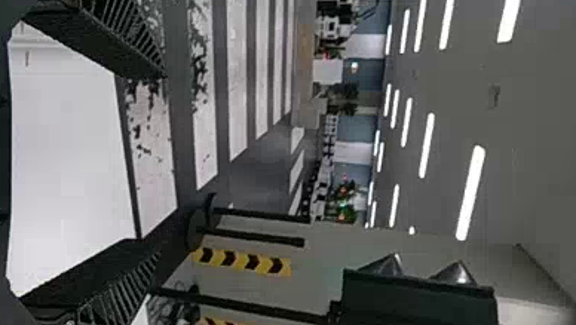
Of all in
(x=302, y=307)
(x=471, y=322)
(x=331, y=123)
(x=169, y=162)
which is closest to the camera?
(x=471, y=322)

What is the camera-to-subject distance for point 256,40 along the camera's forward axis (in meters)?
3.729

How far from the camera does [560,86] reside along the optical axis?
2.481 meters

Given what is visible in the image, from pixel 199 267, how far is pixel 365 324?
1.506 meters

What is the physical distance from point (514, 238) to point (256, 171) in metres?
2.858

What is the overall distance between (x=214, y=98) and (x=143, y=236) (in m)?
1.307

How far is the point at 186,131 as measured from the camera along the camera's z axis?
89.93 inches

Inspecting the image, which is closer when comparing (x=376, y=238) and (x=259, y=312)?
(x=259, y=312)

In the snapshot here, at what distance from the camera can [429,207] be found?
18.472 ft

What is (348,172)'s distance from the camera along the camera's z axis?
14.819 m

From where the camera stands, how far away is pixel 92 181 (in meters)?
0.477

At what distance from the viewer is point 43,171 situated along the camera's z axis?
39.6 centimetres

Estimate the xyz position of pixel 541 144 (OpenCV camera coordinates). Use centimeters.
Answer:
(206.9, -14.7, 265.4)

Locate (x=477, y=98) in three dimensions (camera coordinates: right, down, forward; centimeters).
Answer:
(233.9, -79.2, 399.9)

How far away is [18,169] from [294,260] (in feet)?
7.605

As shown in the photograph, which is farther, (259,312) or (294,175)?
(294,175)

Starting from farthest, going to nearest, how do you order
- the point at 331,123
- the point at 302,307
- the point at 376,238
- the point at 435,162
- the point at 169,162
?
the point at 331,123 → the point at 435,162 → the point at 376,238 → the point at 302,307 → the point at 169,162

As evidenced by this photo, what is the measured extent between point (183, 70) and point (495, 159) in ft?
10.485

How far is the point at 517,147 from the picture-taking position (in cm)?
299.6

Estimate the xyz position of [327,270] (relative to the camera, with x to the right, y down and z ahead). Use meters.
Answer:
(0.293, 0.811, 2.420)

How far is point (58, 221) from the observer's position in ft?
1.390

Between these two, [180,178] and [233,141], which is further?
[233,141]

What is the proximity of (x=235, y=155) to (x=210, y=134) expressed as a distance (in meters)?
0.693
